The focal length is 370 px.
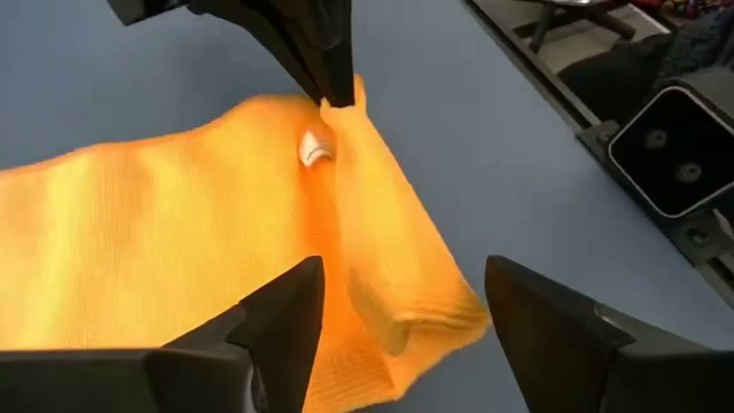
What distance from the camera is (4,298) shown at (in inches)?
6.34

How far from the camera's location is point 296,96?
21.3 cm

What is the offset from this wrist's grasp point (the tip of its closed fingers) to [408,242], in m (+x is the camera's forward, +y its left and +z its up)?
(0.026, -0.004, 0.007)

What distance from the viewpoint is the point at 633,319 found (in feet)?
0.221

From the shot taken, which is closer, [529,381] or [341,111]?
[529,381]

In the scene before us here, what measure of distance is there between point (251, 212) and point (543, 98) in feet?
0.622

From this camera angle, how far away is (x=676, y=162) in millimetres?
163

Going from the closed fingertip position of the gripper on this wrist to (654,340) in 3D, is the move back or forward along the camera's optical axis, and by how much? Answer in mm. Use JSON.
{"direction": "back", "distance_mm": 50}

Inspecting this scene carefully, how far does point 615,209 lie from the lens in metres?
0.192

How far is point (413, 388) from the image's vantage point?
0.148 metres

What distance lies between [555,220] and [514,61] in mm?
120

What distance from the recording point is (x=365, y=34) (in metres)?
0.265

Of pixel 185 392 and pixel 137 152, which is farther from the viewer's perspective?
pixel 137 152

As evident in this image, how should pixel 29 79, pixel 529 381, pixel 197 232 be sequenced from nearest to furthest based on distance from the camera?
1. pixel 529 381
2. pixel 197 232
3. pixel 29 79

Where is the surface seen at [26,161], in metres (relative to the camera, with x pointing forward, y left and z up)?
(0.201, 0.188, 0.027)

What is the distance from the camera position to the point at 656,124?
163 mm

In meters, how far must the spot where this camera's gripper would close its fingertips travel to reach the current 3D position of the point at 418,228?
0.033

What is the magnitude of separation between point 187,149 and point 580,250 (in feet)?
0.680

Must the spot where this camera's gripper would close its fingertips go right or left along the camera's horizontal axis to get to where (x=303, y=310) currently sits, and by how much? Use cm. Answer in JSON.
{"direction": "left", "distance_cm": 2.5}

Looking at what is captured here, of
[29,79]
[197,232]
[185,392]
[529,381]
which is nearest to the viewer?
[185,392]

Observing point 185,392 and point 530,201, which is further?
point 530,201

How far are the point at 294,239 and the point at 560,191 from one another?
141 millimetres

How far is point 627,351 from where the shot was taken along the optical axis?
56mm

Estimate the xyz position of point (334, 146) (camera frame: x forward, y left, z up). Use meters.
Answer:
(0.184, 0.018, 0.031)

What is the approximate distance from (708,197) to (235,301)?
20.8cm

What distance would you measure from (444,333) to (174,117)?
0.196 meters

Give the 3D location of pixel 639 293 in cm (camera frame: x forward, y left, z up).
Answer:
(16.8, -12.3, -3.8)
